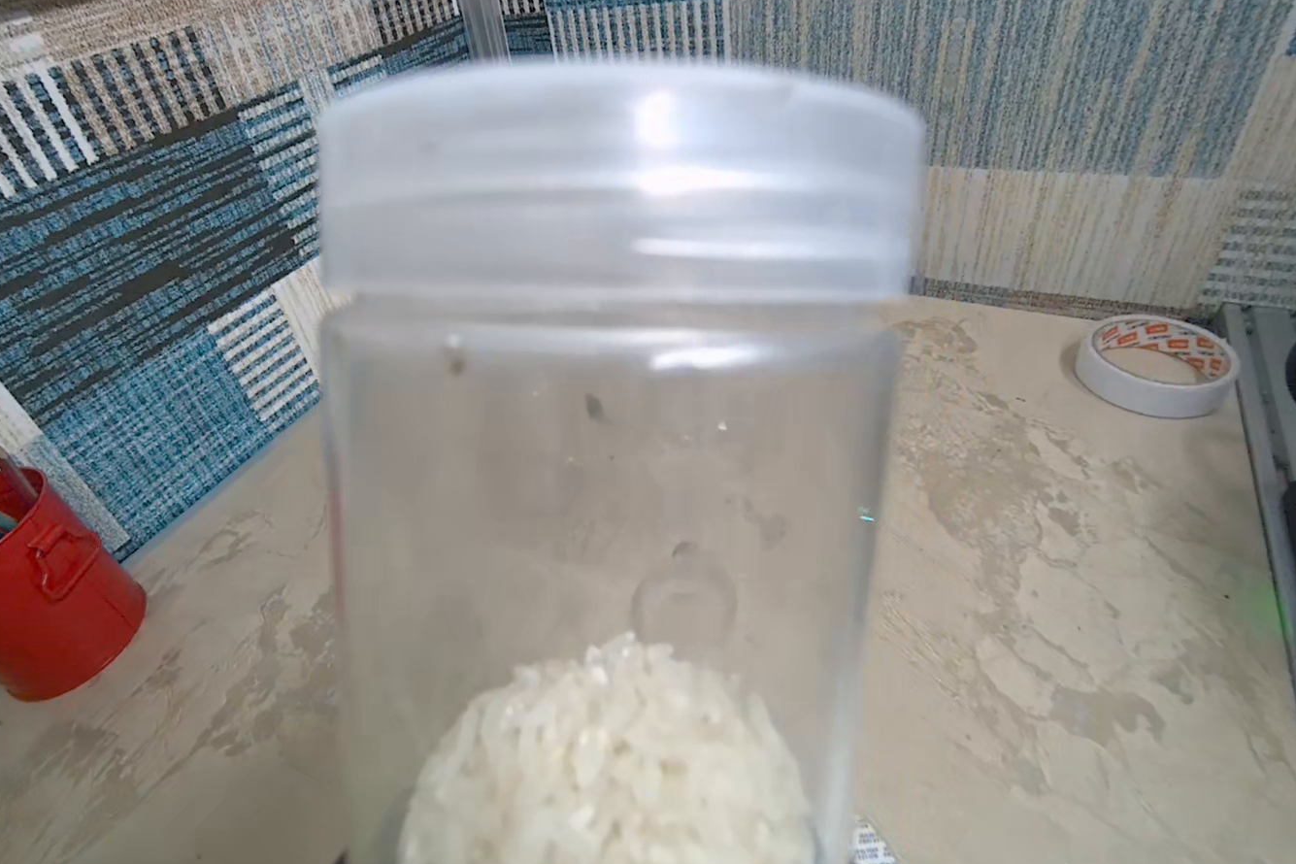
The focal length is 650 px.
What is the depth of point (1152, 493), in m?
0.41
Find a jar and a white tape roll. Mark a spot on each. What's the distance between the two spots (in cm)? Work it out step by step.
Jar: at (581, 580), depth: about 6.4 cm
White tape roll: at (1183, 341), depth: about 48.9 cm
Offset in the image plane: about 44.4 cm
Depth offset = 48.9 - 6.4 = 42.5 cm
Straight-line distance = sqrt(offset in the image plane^2 + depth offset^2) = sqrt(44.4^2 + 42.5^2) = 61.5 cm
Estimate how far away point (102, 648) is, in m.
0.44
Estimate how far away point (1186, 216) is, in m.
0.53
